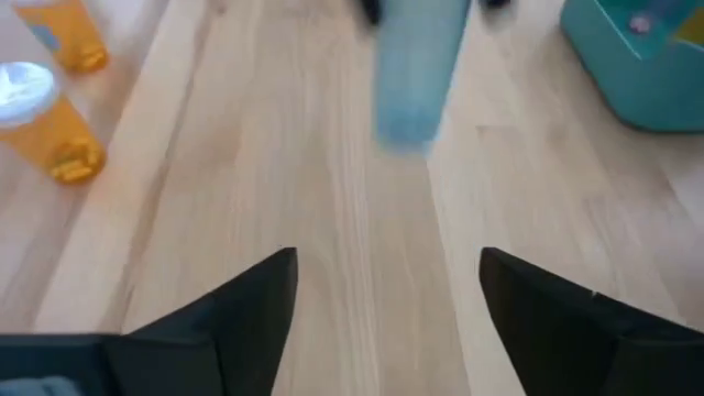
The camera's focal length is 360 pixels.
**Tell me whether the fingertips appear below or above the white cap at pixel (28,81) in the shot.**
The fingertips appear below the white cap at pixel (28,81) in the shot.

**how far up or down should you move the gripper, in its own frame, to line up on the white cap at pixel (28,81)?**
Move the gripper 4.8 cm up.

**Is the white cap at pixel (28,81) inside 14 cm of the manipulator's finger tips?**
Nope.

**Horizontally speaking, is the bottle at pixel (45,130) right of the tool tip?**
Nope.

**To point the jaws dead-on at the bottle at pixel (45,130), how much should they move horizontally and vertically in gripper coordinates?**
Shift 19.0 cm left and 2.1 cm up.

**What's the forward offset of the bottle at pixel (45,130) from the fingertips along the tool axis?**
11.0 cm in the pointing direction.

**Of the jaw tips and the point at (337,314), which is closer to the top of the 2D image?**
The jaw tips are closer to the top edge than the point at (337,314).

